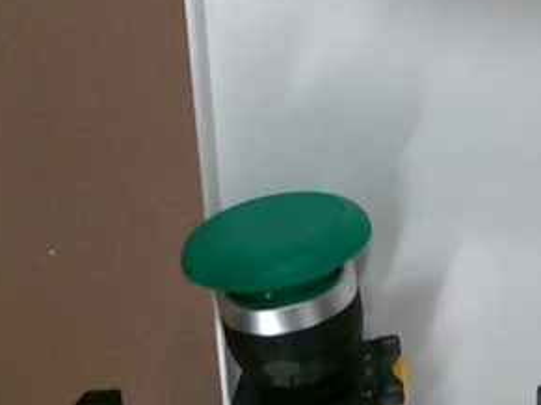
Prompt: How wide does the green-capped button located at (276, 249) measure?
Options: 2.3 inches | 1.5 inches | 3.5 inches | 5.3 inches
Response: 1.5 inches

